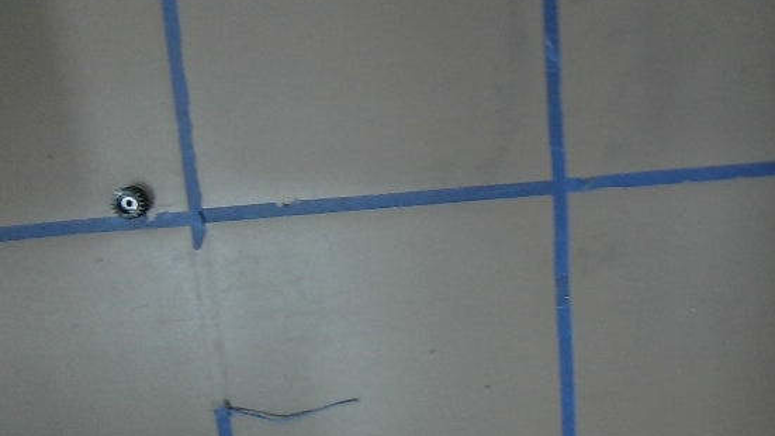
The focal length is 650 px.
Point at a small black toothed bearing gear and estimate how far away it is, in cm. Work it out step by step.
Pixel: (132, 199)
Edges: (112, 206), (149, 197)
Size in pixels = √((149 - 112)² + (206 - 197)²) = 38 px
Actual size ≈ 2.4 cm
Depth = focal length × actual size / size in pixels = 650 × 2.4 / 38 = 41.1 cm
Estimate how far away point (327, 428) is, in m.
0.472
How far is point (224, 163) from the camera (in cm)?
43.7
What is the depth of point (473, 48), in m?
0.426
